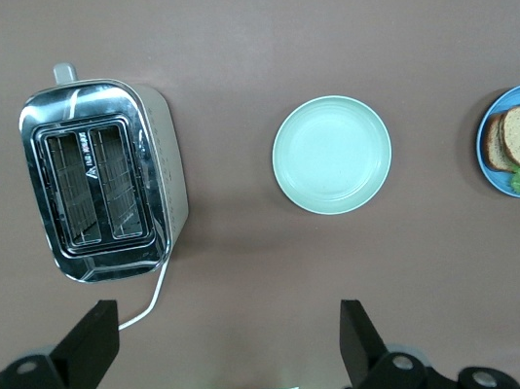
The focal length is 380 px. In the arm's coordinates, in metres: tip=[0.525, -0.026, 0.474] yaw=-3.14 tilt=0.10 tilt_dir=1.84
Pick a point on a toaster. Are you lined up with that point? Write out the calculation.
Toaster: pixel (102, 152)
Spot straight below the gripper: (240, 150)
Gap right in the picture ~ -0.169 m
Gap up in the picture ~ 0.026 m
Picture right, in the arm's axes = (cos(yaw), sin(yaw)) = (cos(-3.14), sin(-3.14)) = (-1.000, -0.002)
Picture up, in the arm's axes = (-sin(yaw), cos(yaw)) = (0.002, -1.000)
Move = gap right * picture right + gap up * picture up = -0.169 * (-1.000, -0.002) + 0.026 * (0.002, -1.000) = (0.169, -0.026) m
Target = tip + move = (0.525, -0.026) + (0.169, -0.026) = (0.694, -0.052) m
Length of the move = sqrt(0.169**2 + (-0.026)**2) = 0.171 m
Lined up (within 0.02 m)? 0.171 >= 0.02, so no
